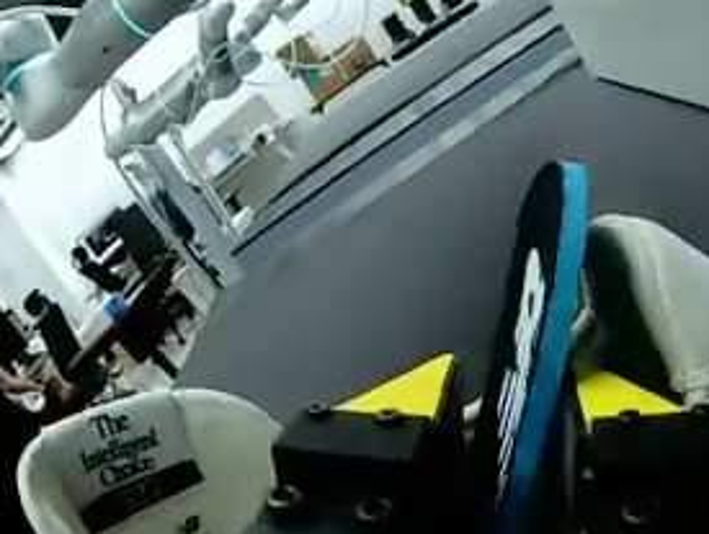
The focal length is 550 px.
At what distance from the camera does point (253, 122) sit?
4563 mm

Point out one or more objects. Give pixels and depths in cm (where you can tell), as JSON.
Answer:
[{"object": "shoe", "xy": [705, 328], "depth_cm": 9.4}, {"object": "insole", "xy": [537, 277]}]

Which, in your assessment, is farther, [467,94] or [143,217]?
[143,217]

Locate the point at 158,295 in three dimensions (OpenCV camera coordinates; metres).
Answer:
(-0.793, 0.139, 2.086)

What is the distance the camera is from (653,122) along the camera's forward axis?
1.247ft

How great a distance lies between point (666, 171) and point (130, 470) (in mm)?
354

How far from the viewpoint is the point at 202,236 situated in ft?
6.894

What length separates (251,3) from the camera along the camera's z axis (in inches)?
169.53

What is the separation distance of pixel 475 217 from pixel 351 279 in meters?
0.157

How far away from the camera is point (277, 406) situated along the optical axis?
1.522 ft

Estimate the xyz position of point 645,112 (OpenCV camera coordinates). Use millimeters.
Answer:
(250, -131, 405)

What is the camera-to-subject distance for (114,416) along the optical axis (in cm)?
11.5

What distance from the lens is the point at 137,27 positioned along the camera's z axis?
22.15 inches

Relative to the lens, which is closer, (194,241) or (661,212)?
(661,212)

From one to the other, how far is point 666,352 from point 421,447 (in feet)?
0.176

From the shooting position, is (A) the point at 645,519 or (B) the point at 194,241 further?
(B) the point at 194,241

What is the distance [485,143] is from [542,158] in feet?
0.517

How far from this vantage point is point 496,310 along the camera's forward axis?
1.147ft
